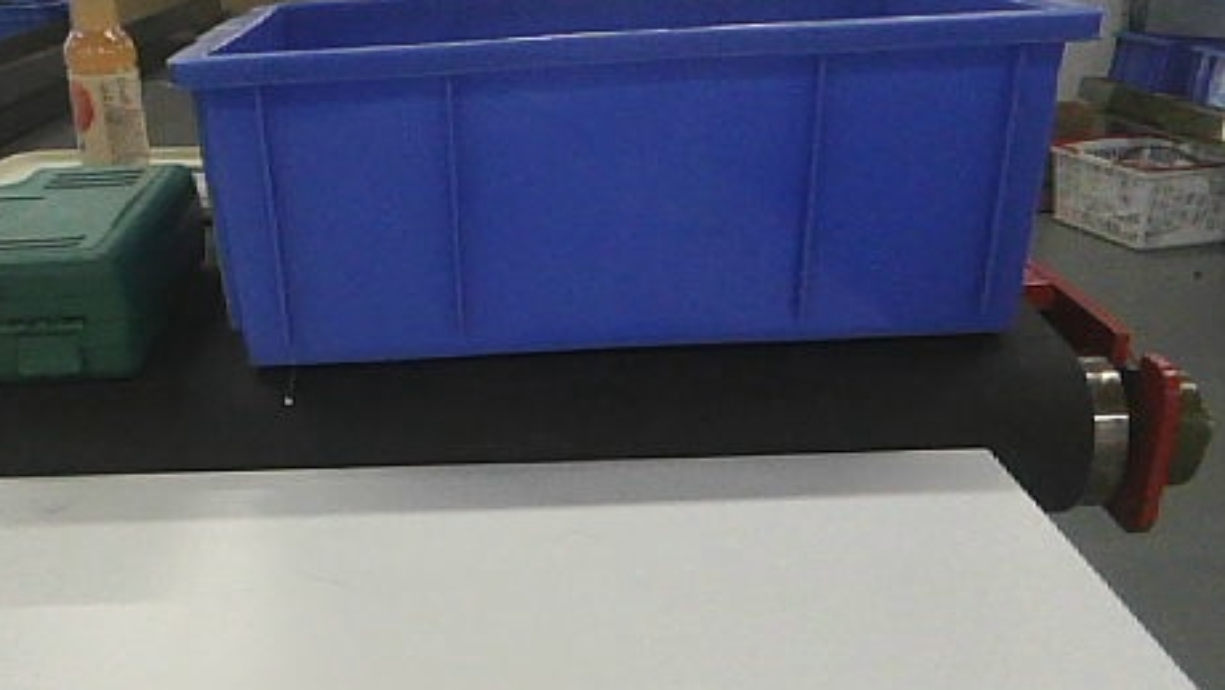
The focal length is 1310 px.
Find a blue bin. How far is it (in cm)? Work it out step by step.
Location: (744, 155)
Edge pixels: (211, 184), (1044, 145)
Size in the image = sqrt((1044 - 211)**2 + (184 - 145)**2) = 834 px
Actual size ~ 44.0 cm
Distance = focal length * actual size / size in the image = 1310 * 44.0 / 834 = 69.1 cm
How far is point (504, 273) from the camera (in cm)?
73.3
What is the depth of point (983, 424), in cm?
70.7
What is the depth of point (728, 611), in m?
0.57
